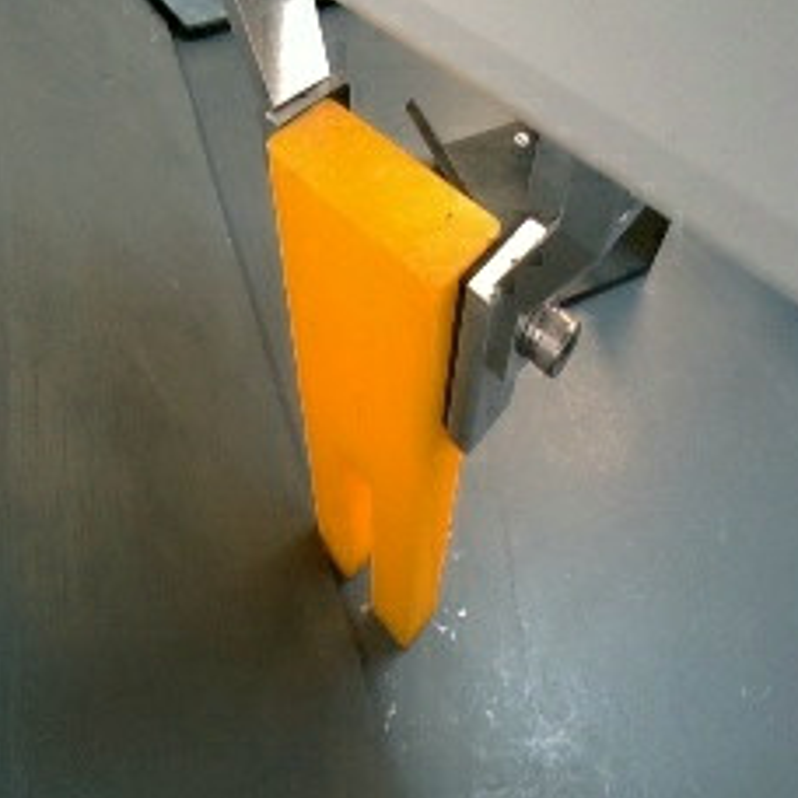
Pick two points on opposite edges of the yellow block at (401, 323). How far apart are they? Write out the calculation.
Actual size ≈ 13.2 cm
Edge pixels: (376, 135), (437, 589)
Size in pixels = √((437 - 376)² + (589 - 135)²) = 458 px
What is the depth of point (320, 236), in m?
0.12
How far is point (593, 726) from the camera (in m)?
0.21
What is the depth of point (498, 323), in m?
0.11
